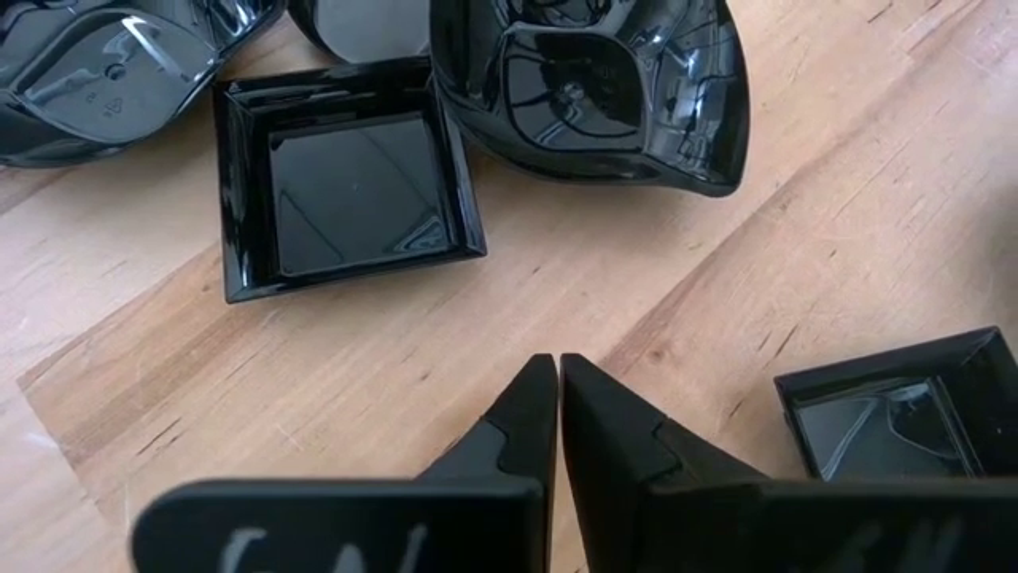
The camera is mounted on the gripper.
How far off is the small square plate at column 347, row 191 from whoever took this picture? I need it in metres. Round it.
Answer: 0.14
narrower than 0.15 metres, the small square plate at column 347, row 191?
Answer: yes
